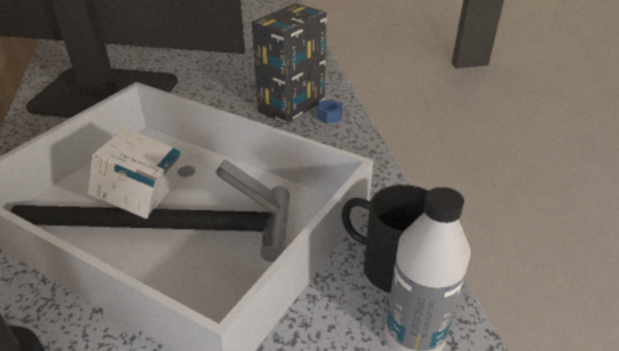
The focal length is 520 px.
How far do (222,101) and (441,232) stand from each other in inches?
22.91

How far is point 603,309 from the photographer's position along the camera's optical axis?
1405 millimetres

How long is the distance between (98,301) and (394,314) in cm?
31.0

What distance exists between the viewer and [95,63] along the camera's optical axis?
2.809ft

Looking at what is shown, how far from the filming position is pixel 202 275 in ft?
1.914

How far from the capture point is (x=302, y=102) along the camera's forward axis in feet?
2.821

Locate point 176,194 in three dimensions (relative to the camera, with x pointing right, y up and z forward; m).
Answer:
(-0.180, -0.026, 0.700)

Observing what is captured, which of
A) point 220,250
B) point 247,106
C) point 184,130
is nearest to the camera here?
point 220,250

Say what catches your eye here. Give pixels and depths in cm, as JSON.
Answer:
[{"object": "bottle", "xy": [428, 277], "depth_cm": 43.0}, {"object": "nut", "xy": [329, 112], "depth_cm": 84.0}, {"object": "box", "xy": [290, 61], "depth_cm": 79.4}, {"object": "phone", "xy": [247, 188], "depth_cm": 50.7}]

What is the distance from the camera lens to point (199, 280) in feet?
1.895

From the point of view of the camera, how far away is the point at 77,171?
2.434ft

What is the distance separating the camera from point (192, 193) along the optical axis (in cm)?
70.2

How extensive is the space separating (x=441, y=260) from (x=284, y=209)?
26.1 cm

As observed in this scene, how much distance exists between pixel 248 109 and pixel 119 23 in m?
0.241

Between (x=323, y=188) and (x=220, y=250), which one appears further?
(x=323, y=188)

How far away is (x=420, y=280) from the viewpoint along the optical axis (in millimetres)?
435

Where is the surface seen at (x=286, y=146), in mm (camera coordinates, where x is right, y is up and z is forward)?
(-30, 37, 694)
